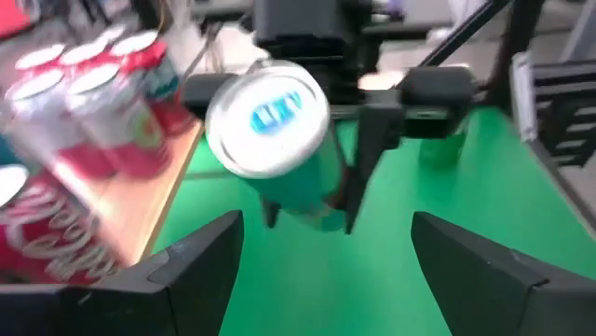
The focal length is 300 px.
**If the jaws kept going straight ahead, would they pass within 0.5 in of the blue-topped can located at <274, 145>?
A) No
B) Yes**
A) No

**how far do I still have to push forward to be even with the Coca-Cola can located at <108, 107>
A) 15 in
B) 27 in
C) 4 in
D) 8 in**
D) 8 in

**Say whether the Coca-Cola can located at <108, 107> is left of the gripper.
A) Yes
B) No**
A) Yes

